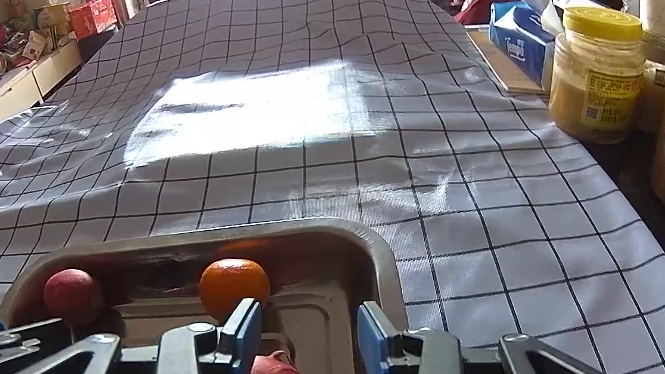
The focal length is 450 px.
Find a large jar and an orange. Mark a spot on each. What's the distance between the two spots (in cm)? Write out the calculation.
Large jar: pixel (599, 56), depth ≈ 29.2 cm
Orange: pixel (228, 282), depth ≈ 23.6 cm
Difference across the image ≈ 32.2 cm
Depth difference = 29.2 − 23.6 = 5.6 cm
Total distance = √(difference across the image² + depth difference²) = √(32.2² + 5.6²) = 32.7 cm
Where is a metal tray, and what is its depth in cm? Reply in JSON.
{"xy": [324, 268], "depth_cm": 25.7}
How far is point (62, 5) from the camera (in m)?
3.156
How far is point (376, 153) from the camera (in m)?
0.356
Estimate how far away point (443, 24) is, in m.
0.605
